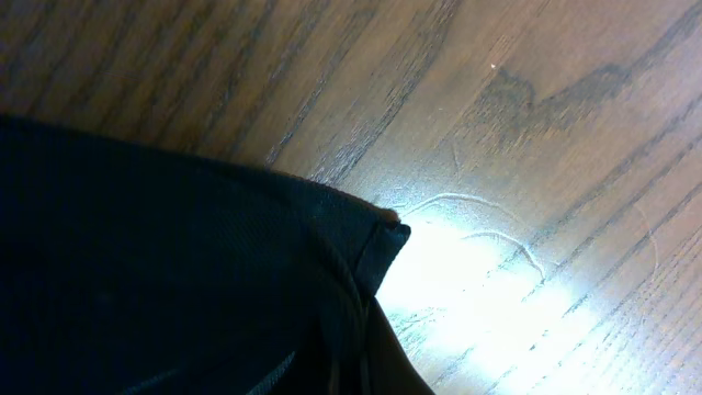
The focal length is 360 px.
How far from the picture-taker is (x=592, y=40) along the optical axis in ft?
0.305

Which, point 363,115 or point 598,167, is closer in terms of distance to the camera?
point 363,115

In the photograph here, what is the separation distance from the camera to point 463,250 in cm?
10.3

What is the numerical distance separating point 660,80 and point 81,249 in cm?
15.8

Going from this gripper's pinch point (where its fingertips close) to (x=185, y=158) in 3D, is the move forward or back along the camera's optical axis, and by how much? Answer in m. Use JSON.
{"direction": "back", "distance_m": 0.017}

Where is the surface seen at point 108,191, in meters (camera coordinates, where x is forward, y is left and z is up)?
(0.076, 0.052, 0.001)

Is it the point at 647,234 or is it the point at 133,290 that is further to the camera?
the point at 647,234

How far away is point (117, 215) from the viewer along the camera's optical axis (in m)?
0.078

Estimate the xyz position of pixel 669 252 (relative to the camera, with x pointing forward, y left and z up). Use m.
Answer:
(0.123, -0.112, -0.020)

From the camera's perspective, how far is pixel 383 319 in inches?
3.19

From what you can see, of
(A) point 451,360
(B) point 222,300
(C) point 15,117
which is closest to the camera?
(C) point 15,117

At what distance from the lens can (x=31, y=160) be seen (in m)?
0.072

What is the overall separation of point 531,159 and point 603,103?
0.026 metres

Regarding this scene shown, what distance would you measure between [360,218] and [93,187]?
60 mm

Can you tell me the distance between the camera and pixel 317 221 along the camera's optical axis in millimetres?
88

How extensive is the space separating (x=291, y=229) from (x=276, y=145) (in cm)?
2.1

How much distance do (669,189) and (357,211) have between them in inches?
4.14

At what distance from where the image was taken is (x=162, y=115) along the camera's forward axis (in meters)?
0.075

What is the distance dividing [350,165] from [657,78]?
0.304 ft

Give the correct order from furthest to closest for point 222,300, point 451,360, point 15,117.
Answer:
point 451,360
point 222,300
point 15,117

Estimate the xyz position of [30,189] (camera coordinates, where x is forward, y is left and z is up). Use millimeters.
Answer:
(73, 66, 1)

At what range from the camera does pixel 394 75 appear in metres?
0.084

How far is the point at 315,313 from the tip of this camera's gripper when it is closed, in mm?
10

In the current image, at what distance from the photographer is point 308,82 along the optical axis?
80 millimetres

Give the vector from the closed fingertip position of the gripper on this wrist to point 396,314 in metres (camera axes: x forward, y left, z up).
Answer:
(0.009, -0.014, 0.000)

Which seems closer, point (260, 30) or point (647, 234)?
point (260, 30)

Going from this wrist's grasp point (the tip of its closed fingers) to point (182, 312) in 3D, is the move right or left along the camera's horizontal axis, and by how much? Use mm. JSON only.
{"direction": "left", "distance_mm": 41}
